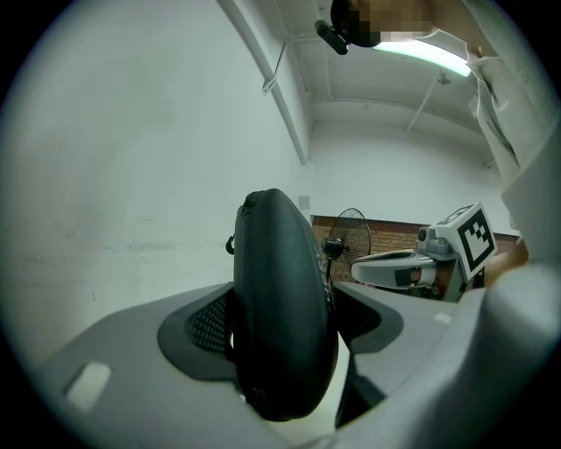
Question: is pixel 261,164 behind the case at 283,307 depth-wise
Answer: yes

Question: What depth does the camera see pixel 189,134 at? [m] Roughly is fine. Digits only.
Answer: 0.31

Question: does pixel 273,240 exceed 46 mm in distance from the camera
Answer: yes

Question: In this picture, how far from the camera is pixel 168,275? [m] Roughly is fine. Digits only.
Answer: 0.29

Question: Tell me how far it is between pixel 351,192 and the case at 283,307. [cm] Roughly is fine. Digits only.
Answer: 199

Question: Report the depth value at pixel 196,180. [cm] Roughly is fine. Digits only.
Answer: 37

